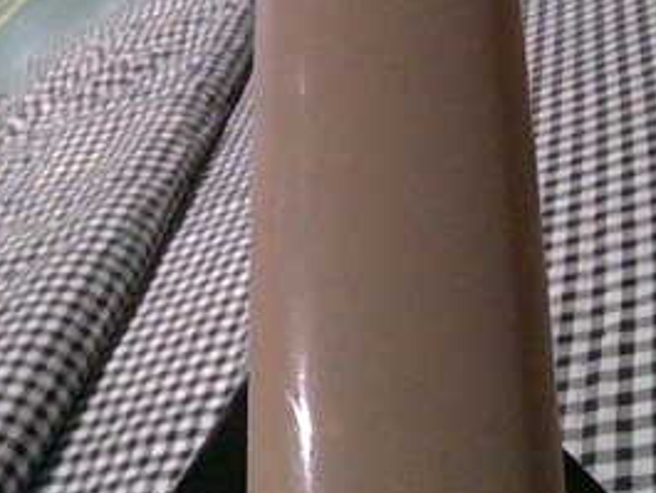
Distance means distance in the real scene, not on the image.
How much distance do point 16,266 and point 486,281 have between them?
3.476ft

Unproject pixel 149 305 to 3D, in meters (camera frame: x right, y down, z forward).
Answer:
(-0.182, 0.060, 1.003)

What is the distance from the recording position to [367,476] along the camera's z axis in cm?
7.0

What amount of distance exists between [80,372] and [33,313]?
0.268 feet

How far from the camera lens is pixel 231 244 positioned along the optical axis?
3.311 feet

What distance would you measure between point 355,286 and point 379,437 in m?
0.011

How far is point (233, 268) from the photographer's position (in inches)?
38.19

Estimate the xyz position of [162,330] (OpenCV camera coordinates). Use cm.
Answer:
(-16.0, 8.0, 94.8)

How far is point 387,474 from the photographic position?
7.0 centimetres

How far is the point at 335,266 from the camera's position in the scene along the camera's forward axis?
0.075 metres

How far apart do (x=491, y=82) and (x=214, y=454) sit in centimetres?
3.8

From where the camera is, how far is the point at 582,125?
0.845 m

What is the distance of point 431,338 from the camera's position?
0.073 metres

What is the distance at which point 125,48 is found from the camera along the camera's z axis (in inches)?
60.00

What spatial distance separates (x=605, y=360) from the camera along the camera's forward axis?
630 millimetres

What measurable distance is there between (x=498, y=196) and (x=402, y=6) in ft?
0.057

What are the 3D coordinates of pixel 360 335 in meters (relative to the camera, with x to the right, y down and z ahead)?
(0.002, 0.006, 0.073)

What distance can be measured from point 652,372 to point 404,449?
0.569 meters
